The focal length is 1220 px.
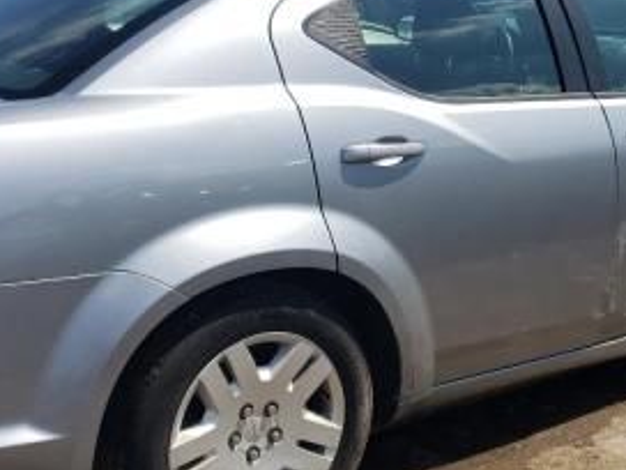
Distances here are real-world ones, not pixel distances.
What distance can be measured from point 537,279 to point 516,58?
64 cm

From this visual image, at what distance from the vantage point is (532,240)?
3443mm

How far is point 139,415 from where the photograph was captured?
2814 mm

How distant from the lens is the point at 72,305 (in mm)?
2694

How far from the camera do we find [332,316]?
3.13 metres

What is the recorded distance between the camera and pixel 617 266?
366 centimetres

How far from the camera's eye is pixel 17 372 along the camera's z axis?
2669mm

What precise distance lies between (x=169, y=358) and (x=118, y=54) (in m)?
0.74

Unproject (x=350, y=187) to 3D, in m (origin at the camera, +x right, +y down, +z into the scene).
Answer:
(0.10, -0.12, 3.07)

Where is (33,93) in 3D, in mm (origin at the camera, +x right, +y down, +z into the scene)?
(-656, -333, 2880)

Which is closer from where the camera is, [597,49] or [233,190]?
[233,190]

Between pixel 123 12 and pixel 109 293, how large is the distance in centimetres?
83

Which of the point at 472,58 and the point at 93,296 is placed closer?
the point at 93,296

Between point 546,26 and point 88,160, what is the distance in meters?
1.55

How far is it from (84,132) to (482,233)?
1.16 meters

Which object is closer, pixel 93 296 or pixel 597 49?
pixel 93 296

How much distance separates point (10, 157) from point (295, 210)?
701 millimetres

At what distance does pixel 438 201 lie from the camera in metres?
3.22

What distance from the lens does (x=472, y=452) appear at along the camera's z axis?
3.81 metres

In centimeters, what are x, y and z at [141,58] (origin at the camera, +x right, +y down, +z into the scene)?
(-41, -42, 292)

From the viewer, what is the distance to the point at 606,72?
145 inches
